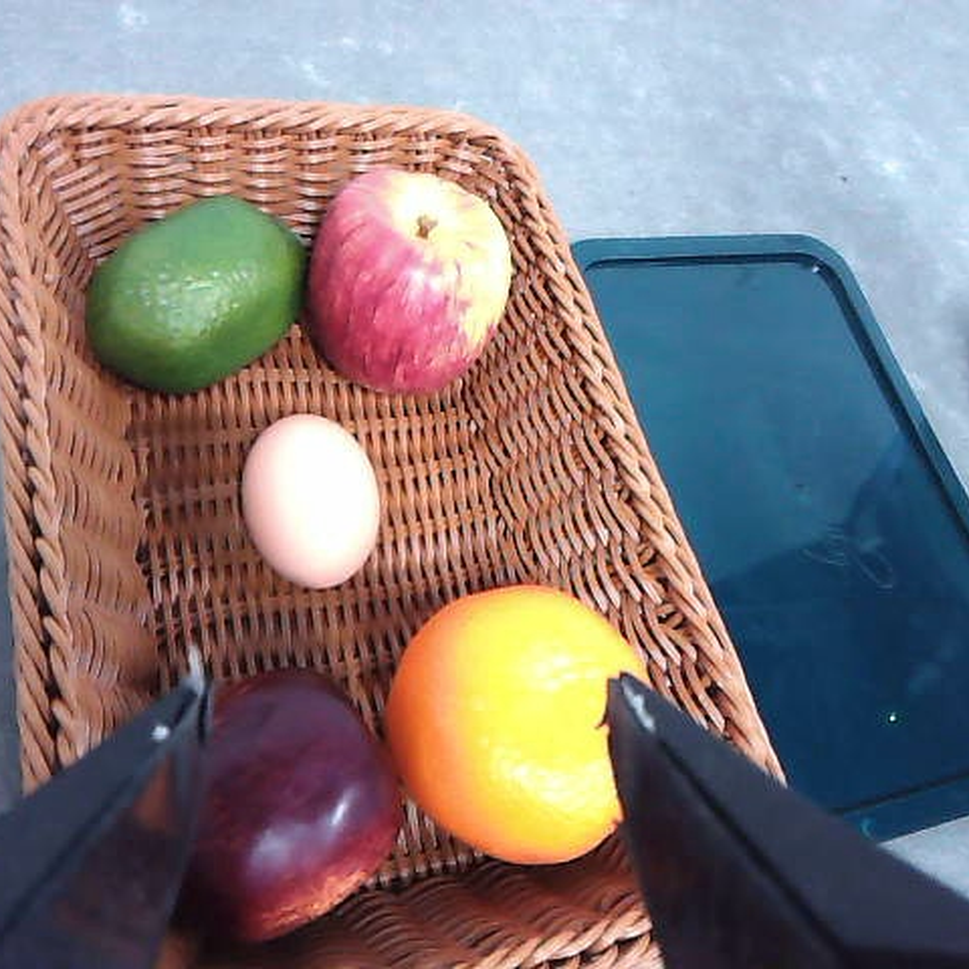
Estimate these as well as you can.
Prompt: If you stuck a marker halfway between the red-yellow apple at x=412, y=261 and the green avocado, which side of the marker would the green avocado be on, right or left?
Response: Left

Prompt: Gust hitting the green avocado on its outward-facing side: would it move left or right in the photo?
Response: Right

